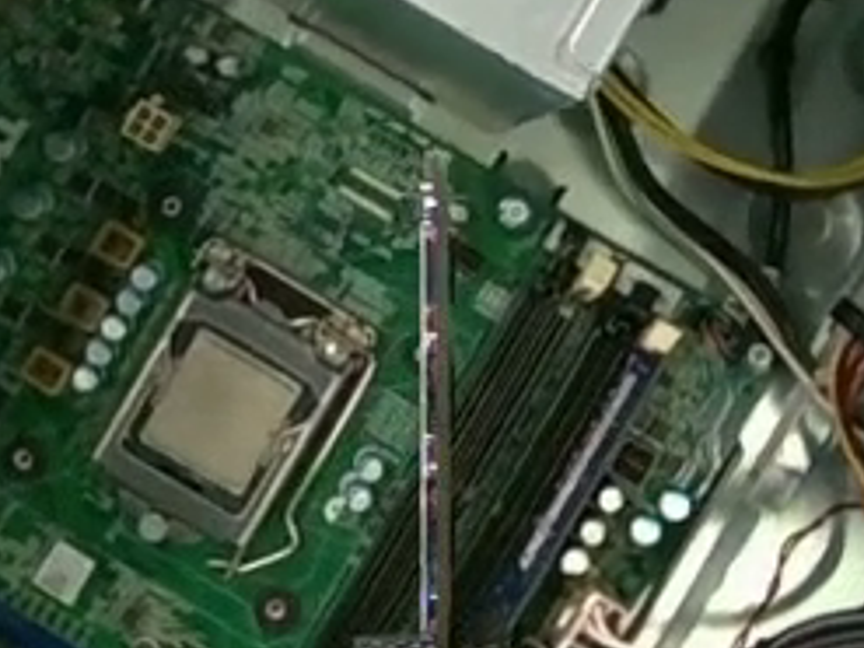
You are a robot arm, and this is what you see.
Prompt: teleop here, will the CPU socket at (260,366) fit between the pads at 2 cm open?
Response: nope

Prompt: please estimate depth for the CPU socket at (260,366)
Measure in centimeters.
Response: The camera is 34.7 cm from the CPU socket at (260,366).

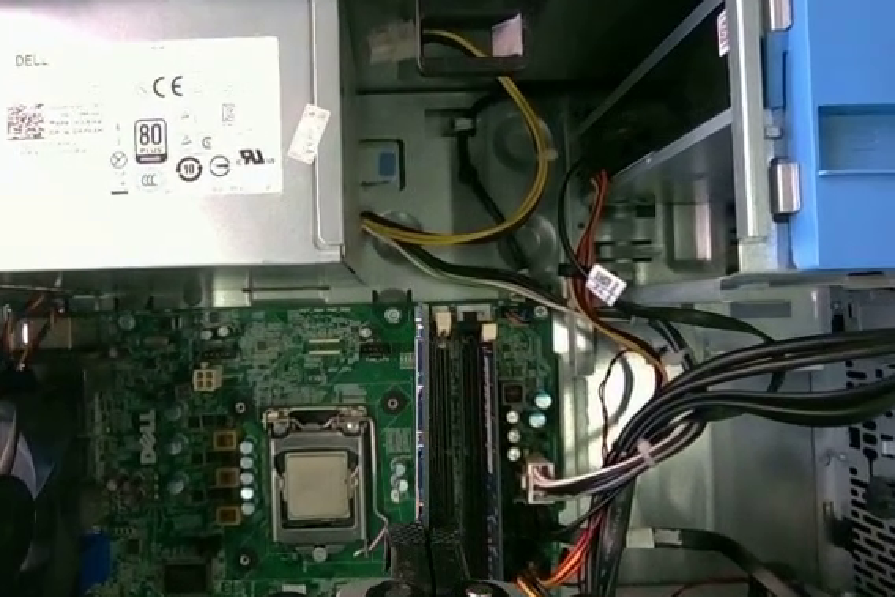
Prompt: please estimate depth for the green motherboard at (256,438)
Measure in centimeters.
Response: The camera is 30.5 cm from the green motherboard at (256,438).

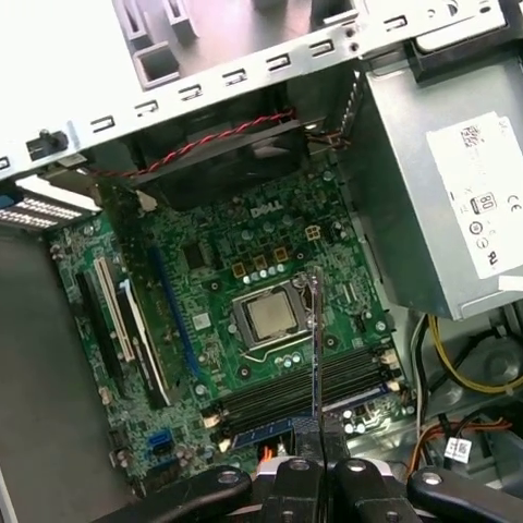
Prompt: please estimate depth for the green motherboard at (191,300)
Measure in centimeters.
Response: The camera is 35.7 cm from the green motherboard at (191,300).

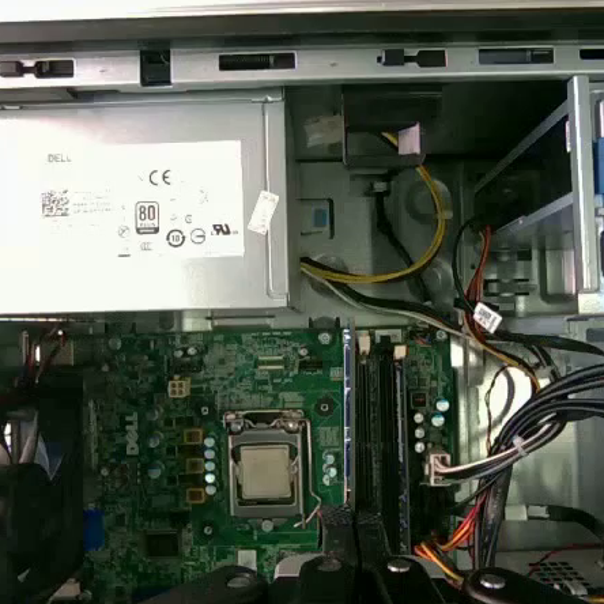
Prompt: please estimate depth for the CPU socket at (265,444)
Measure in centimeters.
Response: The camera is 33.3 cm from the CPU socket at (265,444).

